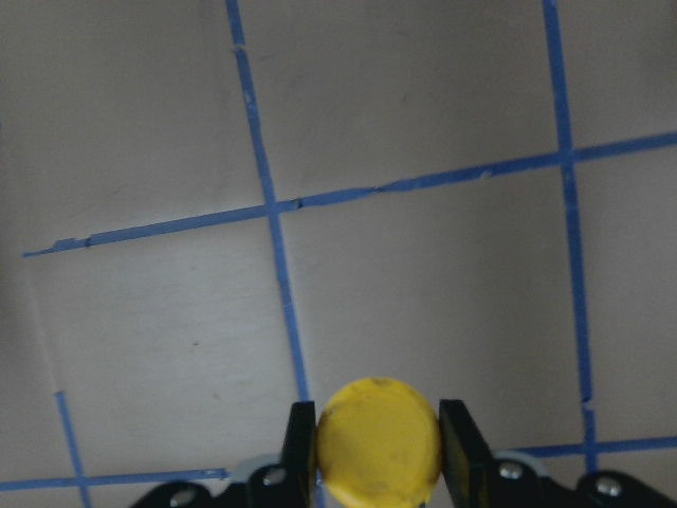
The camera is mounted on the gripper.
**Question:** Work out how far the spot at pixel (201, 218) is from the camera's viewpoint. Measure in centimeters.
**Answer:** 43.3 cm.

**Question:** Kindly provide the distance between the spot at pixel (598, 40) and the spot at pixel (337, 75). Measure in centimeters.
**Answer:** 19.5 cm.

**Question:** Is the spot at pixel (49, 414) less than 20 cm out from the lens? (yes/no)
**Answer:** No.

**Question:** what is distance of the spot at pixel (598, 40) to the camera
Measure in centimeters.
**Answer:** 36.0 cm.

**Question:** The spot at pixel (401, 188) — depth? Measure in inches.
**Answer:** 15.8 in.

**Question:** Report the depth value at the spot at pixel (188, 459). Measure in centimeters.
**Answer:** 47.7 cm.

